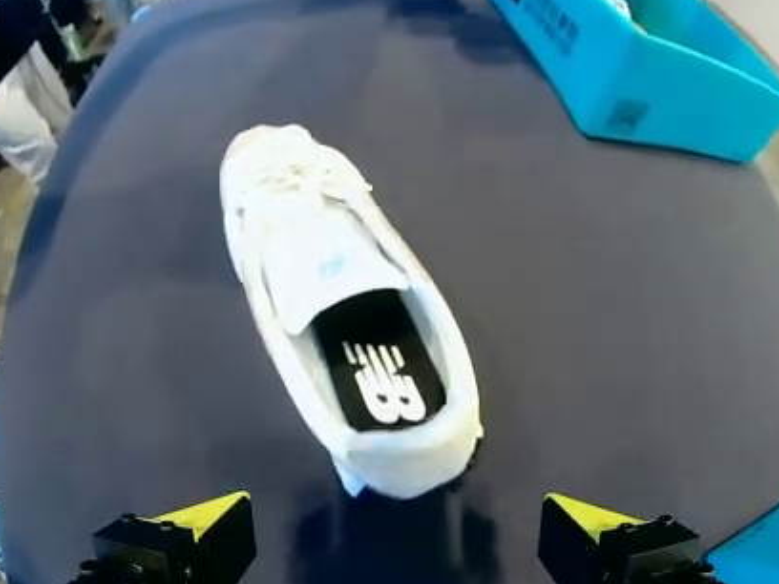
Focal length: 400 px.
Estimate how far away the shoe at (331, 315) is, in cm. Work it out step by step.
Actual size: about 8.3 cm
Edge pixels: (267, 351), (422, 266)
Size in pixels = sqrt((422 - 267)^2 + (351 - 266)^2) = 177 px
Distance = focal length * actual size / size in pixels = 400 * 8.3 / 177 = 18.8 cm
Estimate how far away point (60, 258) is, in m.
0.292
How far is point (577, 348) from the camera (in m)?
0.276
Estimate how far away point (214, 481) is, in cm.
24.5
